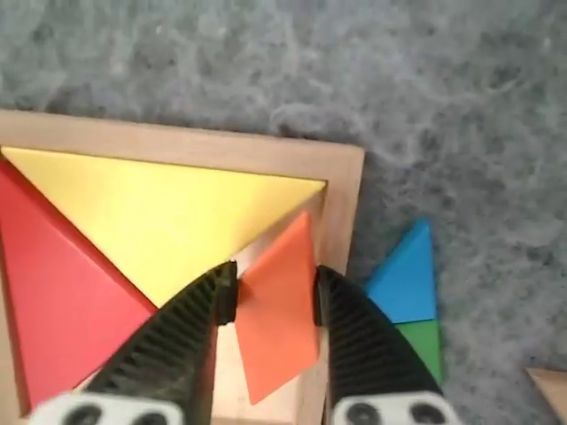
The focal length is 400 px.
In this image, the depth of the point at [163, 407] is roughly 7 centimeters.
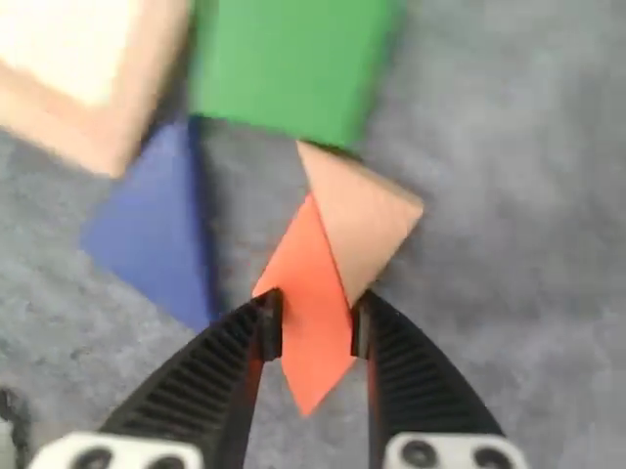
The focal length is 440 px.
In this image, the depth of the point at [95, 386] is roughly 14 centimeters.
